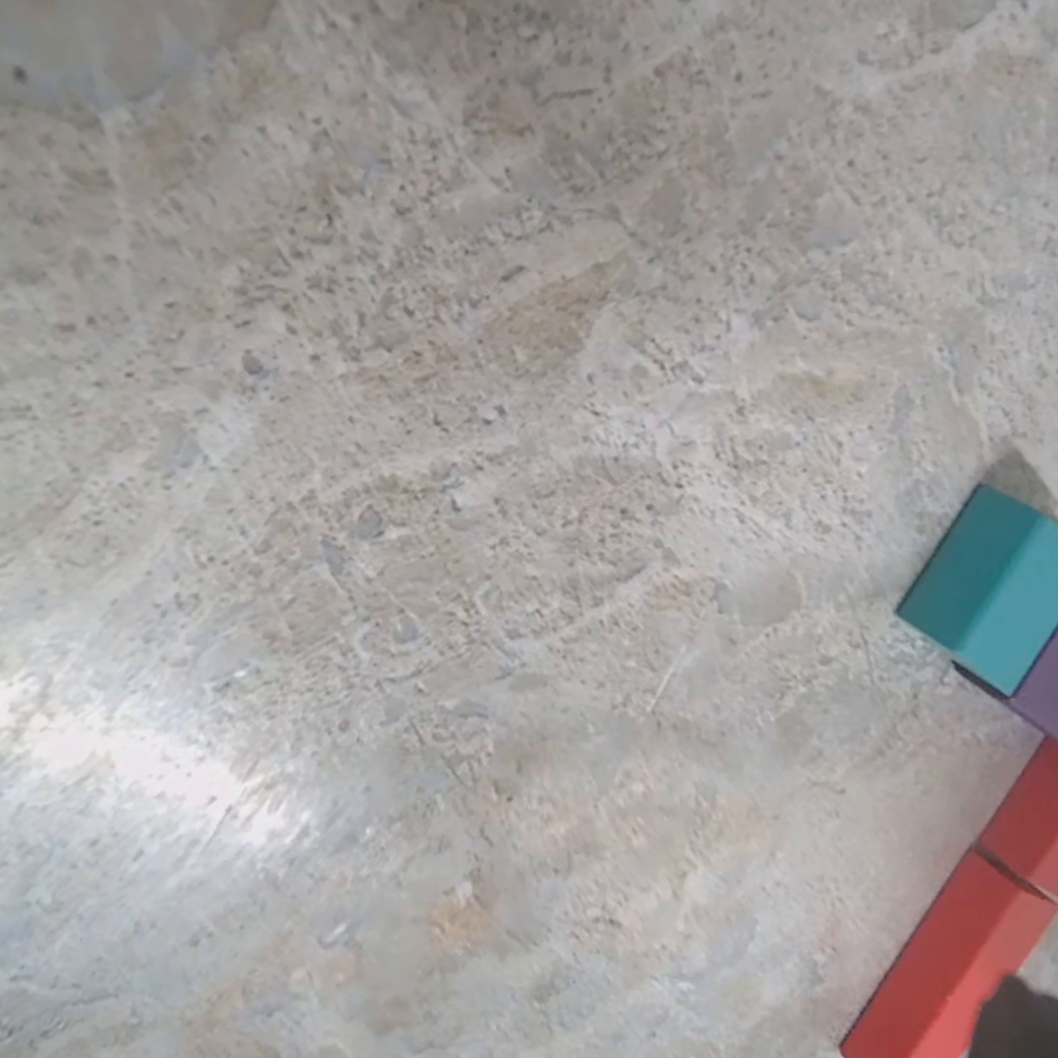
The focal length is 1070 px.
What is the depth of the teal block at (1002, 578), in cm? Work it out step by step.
Physical size: about 2.9 cm
Edges: (953, 654), (1044, 516)
Apparent size = sqrt((1044 - 953)^2 + (654 - 516)^2) = 165 px
Distance from the camera = focal length * physical size / apparent size = 1070 * 2.9 / 165 = 18.8 cm
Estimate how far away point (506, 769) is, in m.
0.169
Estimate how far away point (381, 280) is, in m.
0.128
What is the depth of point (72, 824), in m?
0.133
